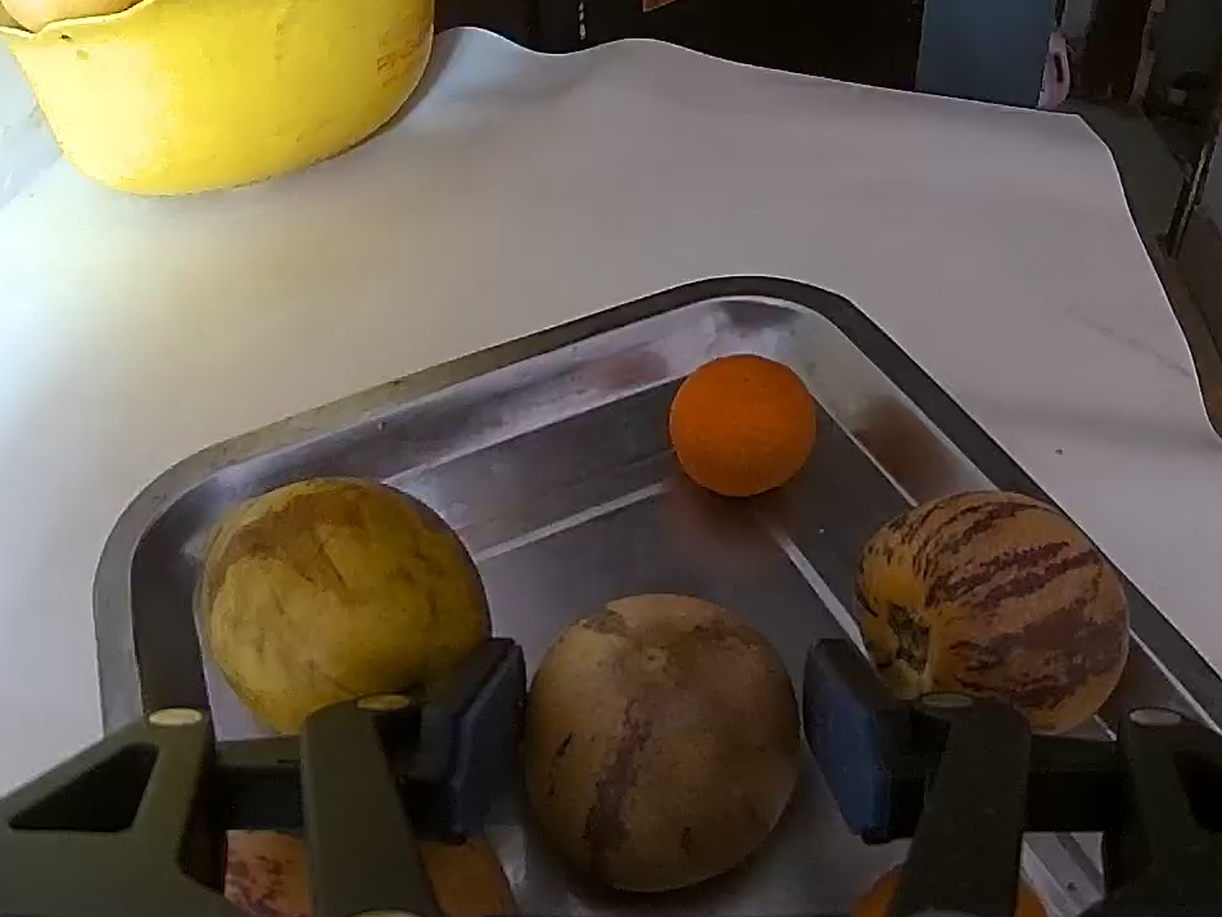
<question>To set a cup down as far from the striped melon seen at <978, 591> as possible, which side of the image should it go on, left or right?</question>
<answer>left</answer>
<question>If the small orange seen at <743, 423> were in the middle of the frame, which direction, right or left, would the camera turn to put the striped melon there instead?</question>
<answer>right</answer>
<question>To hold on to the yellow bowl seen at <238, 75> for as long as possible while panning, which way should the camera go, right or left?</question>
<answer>left</answer>
